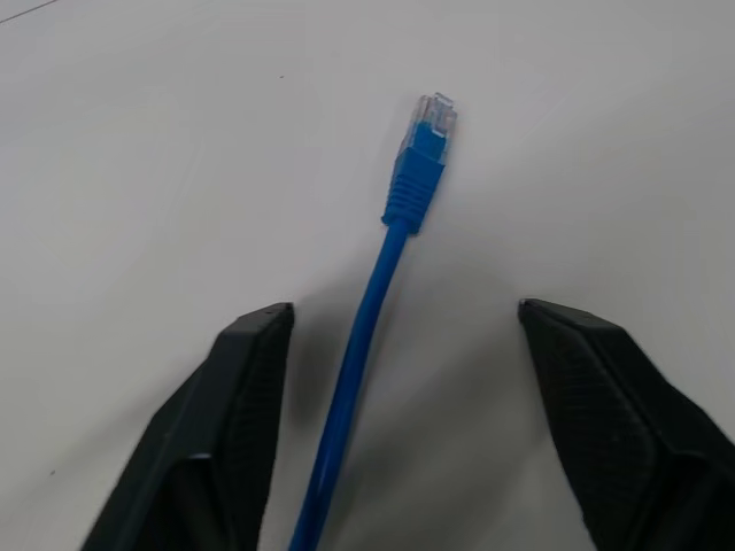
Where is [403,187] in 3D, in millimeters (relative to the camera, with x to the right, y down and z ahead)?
(10, -20, 104)

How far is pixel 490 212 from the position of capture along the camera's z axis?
111mm

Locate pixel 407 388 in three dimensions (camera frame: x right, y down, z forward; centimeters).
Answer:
(1.0, 2.4, 9.6)

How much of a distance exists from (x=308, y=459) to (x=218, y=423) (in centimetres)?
3.6

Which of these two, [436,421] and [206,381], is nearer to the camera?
[206,381]

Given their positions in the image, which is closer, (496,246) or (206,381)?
(206,381)

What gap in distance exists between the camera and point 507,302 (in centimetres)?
10.2

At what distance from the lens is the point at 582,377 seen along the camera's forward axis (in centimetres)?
7.3

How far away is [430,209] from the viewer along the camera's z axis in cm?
11.3

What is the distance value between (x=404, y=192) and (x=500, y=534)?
73 millimetres

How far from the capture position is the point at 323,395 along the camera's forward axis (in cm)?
9.6

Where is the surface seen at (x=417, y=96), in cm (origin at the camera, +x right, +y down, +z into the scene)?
(1.6, -4.9, 12.5)

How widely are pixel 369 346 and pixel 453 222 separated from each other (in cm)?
3.9

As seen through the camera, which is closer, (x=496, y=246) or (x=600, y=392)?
(x=600, y=392)

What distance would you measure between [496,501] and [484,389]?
0.02m

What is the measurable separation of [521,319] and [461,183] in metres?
0.04

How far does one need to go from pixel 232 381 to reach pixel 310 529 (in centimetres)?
3.6

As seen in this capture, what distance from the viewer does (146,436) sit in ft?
0.20

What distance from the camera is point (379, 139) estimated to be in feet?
0.40

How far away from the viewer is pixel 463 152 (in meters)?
0.12

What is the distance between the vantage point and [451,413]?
9.4cm
